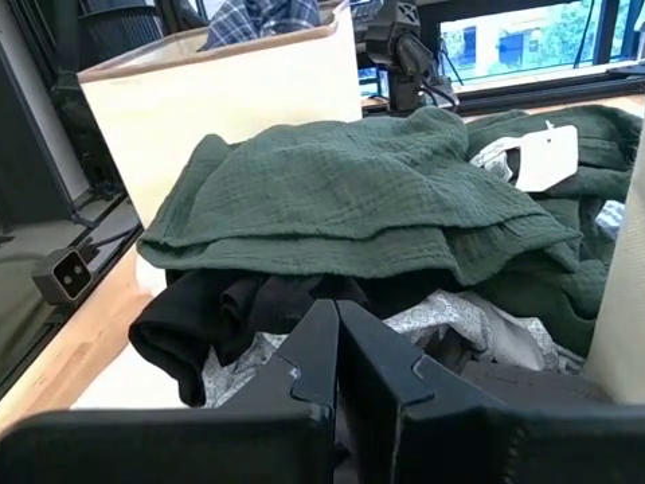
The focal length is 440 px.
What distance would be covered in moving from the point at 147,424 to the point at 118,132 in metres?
0.525

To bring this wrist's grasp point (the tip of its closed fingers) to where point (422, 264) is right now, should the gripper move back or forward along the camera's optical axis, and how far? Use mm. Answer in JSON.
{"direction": "forward", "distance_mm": 107}

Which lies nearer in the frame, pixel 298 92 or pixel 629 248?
pixel 629 248

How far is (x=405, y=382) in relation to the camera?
6.6 centimetres

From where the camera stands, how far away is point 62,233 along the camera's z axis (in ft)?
9.319

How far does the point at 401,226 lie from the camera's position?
0.227m

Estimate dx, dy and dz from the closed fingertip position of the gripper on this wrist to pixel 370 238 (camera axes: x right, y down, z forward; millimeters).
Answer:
(19, -21, 117)

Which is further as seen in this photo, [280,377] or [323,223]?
[323,223]

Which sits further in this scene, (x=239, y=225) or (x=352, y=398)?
(x=239, y=225)

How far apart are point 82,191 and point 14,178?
1.609 feet

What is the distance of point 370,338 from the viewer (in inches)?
3.22

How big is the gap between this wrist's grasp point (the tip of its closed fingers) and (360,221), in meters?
0.127

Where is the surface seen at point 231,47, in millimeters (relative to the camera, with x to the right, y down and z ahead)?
(-91, -193, 427)

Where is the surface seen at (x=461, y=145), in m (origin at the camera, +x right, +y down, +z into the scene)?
(0.095, -0.066, 0.302)

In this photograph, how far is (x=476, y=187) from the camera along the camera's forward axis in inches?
10.36

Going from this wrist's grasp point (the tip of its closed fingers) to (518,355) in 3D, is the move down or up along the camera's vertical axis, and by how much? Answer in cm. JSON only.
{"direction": "down", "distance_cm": 3.8}

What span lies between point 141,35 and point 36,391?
2.117 metres

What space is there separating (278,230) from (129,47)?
2.251 meters

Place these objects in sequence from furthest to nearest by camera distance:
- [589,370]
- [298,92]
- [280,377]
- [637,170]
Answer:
[298,92] → [589,370] → [637,170] → [280,377]

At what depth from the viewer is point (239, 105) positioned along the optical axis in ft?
1.495

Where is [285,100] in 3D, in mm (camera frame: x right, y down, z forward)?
(-39, -146, 447)

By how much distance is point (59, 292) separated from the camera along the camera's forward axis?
1.415 ft

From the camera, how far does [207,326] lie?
0.222m

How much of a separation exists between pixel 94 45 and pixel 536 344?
92.98 inches

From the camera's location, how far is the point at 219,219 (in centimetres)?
25.5

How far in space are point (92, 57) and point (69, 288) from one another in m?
2.039

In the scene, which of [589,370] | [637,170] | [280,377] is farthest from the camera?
[589,370]
